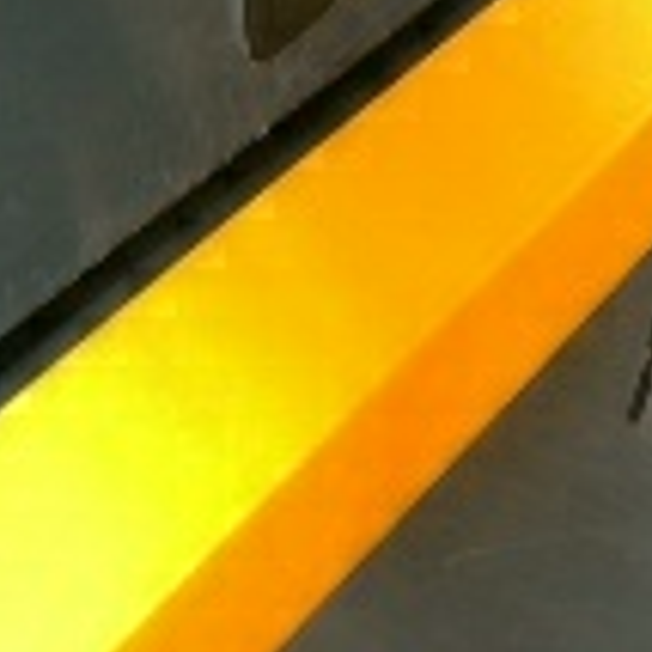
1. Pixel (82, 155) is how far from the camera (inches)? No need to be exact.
8in
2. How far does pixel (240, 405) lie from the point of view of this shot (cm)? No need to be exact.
15cm
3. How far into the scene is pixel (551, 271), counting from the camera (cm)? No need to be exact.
17cm
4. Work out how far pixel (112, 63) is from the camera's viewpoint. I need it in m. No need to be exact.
0.20m
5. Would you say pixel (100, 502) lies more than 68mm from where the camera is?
yes
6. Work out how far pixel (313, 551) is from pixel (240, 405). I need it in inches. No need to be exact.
1in
